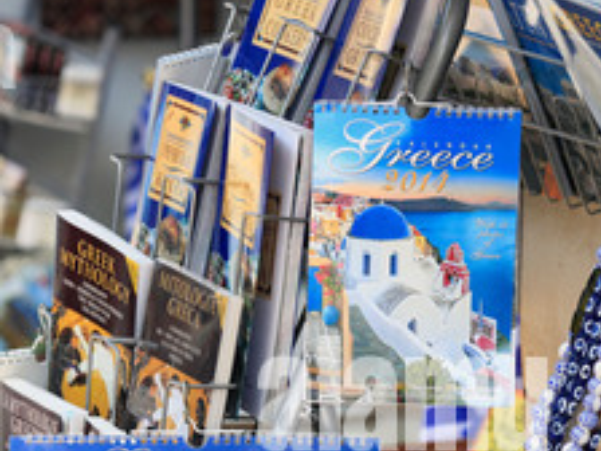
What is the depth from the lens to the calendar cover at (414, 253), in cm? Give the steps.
Edge pixels: (435, 105), (433, 405)
Physical size across the line of sight ≈ 38.1 cm
Size in pixels = √((435 − 433)² + (405 − 105)²) = 300 px
Focal length ≈ 1850 px
Depth = focal length × physical size / size in pixels = 1850 × 38.1 / 300 = 234.9 cm
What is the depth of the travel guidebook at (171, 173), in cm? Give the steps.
Edge pixels: (194, 89), (156, 257)
Physical size across the line of sight ≈ 24.4 cm
Size in pixels = √((194 − 156)² + (257 − 89)²) = 172 px
Depth = focal length × physical size / size in pixels = 1850 × 24.4 / 172 = 262.4 cm
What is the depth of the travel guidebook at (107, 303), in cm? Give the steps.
Edge pixels: (105, 227), (94, 415)
Physical size across the line of sight ≈ 26.7 cm
Size in pixels = √((105 − 94)² + (415 − 227)²) = 188 px
Depth = focal length × physical size / size in pixels = 1850 × 26.7 / 188 = 262.7 cm
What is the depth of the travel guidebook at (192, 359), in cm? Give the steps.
Edge pixels: (170, 263), (140, 431)
Physical size across the line of sight ≈ 22.4 cm
Size in pixels = √((170 − 140)² + (431 − 263)²) = 171 px
Depth = focal length × physical size / size in pixels = 1850 × 22.4 / 171 = 242.3 cm
